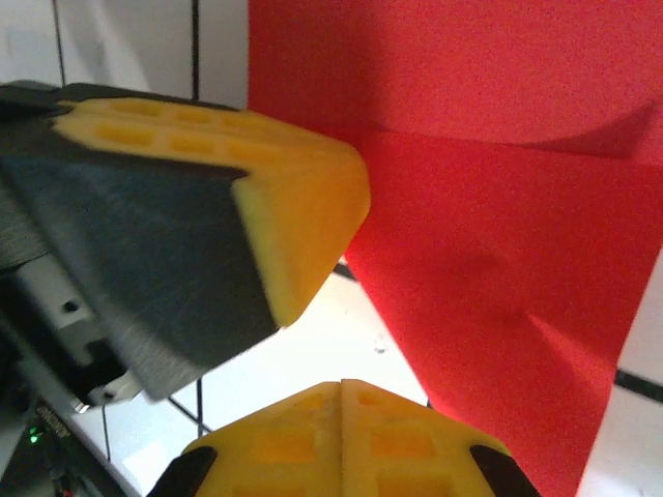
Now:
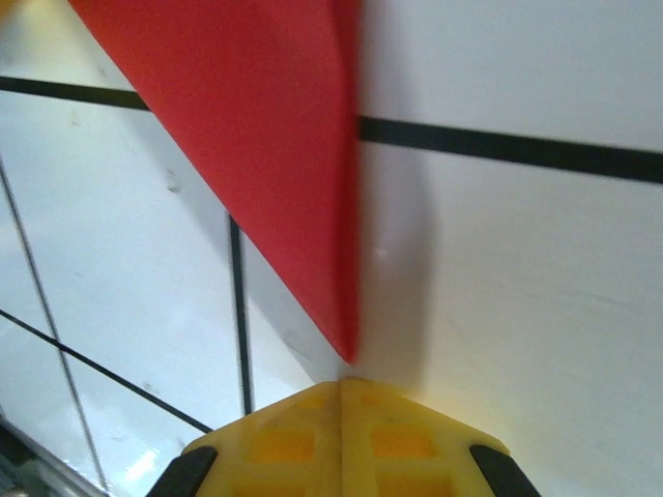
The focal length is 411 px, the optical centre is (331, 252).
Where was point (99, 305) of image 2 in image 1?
hidden
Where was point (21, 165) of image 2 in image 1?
hidden
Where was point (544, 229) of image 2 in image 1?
out of view
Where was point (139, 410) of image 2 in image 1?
out of view
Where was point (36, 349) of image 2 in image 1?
[173, 420]
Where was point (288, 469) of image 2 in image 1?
on the gripper
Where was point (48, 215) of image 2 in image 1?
hidden
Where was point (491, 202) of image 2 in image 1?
out of view
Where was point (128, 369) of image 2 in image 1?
hidden
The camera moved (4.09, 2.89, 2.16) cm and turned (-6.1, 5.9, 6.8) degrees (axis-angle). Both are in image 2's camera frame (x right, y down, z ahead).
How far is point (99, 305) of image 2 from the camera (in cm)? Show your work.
Same point in image 1: hidden, so can't triangulate
Depth by eye ≈ 13.5 cm
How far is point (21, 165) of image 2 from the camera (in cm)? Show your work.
Same point in image 1: hidden, so can't triangulate
Depth by eye ≈ 12.6 cm
